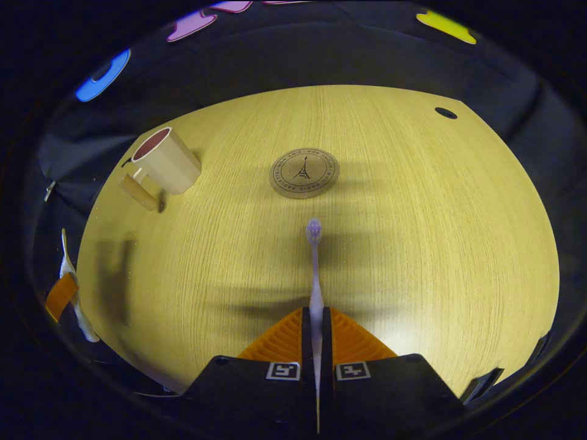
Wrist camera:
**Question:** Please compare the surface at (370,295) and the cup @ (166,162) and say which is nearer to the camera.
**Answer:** surface at (370,295)

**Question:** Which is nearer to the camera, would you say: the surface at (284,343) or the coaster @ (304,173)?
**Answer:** surface at (284,343)

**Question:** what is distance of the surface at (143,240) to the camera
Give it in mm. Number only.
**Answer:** 257

